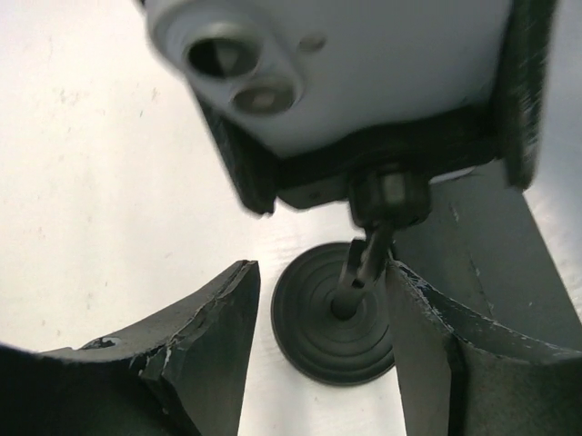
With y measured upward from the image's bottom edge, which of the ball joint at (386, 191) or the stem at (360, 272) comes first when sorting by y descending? The ball joint
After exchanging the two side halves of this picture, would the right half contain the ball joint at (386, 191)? No
